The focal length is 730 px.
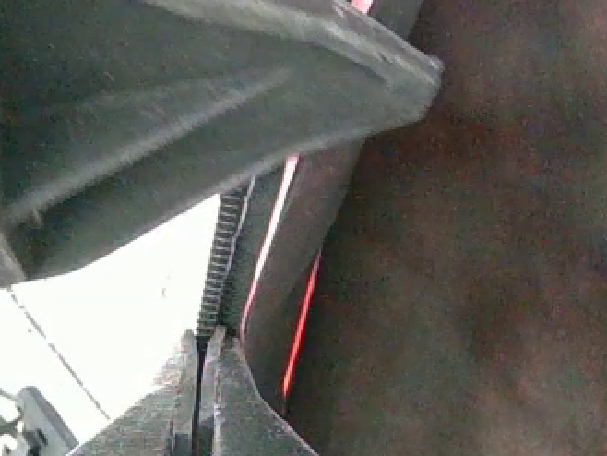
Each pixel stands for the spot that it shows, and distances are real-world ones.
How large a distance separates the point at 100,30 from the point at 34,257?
4.1 cm

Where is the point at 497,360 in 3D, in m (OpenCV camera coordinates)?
(0.050, 0.035, 0.193)

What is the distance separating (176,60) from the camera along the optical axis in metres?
0.098

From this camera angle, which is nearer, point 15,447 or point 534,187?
point 534,187

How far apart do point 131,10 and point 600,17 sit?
130 mm

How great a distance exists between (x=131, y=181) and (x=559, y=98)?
11.3cm

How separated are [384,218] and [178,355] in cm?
7.7

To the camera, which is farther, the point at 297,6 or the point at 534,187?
the point at 534,187

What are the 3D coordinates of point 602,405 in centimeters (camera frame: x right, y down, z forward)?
(7.3, 4.4, 18.3)

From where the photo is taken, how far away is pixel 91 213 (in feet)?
0.384

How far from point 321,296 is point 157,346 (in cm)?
23.2

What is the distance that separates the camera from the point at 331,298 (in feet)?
0.623

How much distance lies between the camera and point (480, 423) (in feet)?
0.636

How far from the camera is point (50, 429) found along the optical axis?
1.511ft

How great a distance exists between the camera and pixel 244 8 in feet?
0.277

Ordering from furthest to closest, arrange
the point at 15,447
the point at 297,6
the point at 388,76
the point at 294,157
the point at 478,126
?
the point at 15,447 → the point at 478,126 → the point at 294,157 → the point at 388,76 → the point at 297,6

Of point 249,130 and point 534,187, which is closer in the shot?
point 249,130

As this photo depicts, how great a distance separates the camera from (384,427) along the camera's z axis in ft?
0.640

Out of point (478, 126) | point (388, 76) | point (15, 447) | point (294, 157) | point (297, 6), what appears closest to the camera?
point (297, 6)

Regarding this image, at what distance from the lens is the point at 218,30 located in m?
0.094

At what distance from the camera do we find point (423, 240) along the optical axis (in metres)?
0.191

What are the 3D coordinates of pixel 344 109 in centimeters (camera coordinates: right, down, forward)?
(0.6, -1.9, 12.0)

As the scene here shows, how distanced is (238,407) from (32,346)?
0.438 metres
